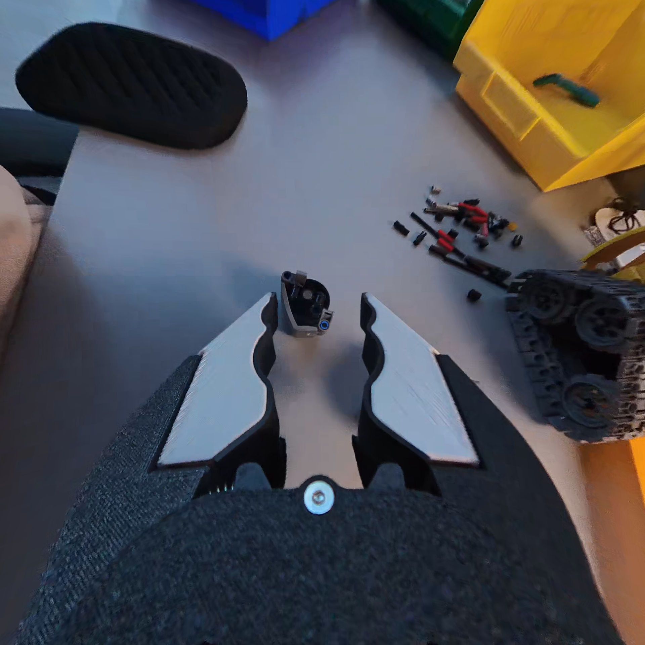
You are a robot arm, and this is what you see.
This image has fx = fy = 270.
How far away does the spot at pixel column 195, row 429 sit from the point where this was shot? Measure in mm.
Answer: 68
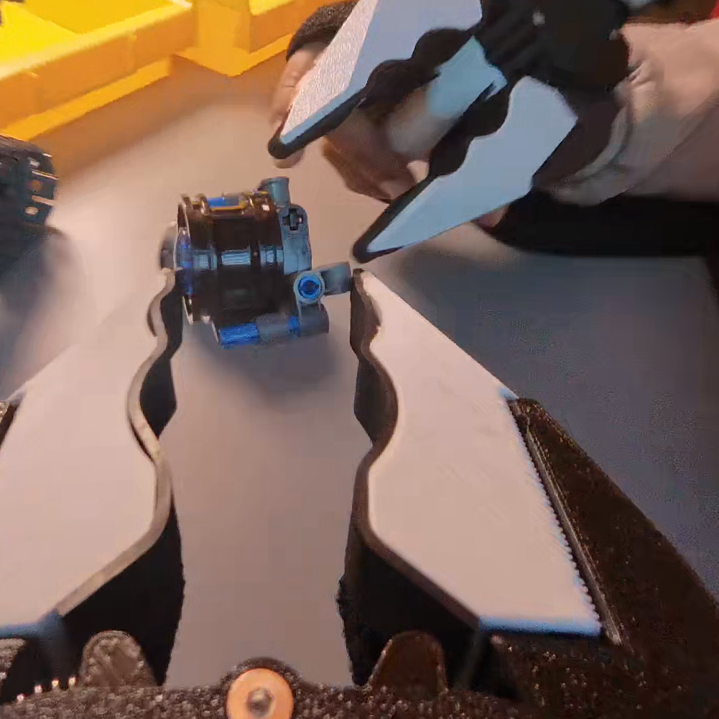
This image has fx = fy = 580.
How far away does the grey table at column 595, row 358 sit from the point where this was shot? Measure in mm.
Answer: 299
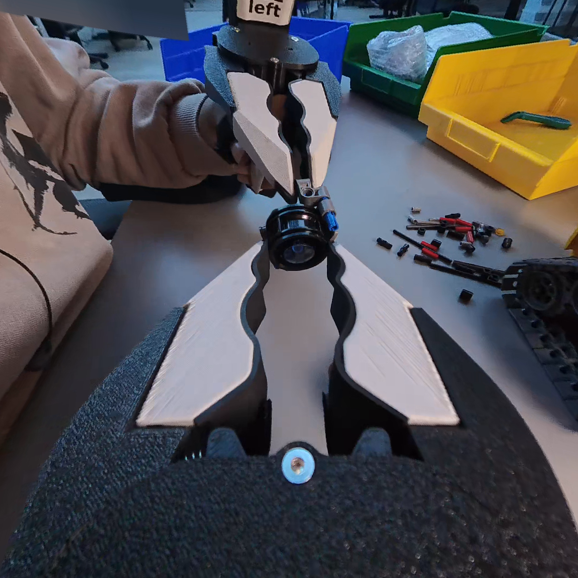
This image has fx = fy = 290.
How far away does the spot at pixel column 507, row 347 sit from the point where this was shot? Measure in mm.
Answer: 214
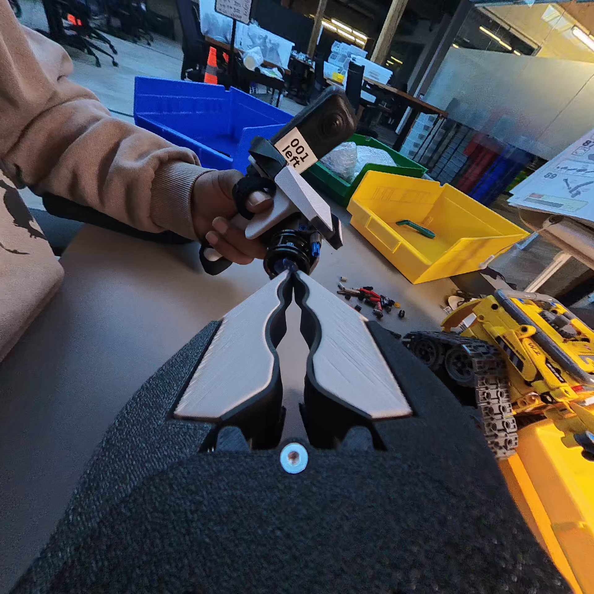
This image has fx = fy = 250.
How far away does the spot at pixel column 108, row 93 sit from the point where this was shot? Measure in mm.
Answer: 2479
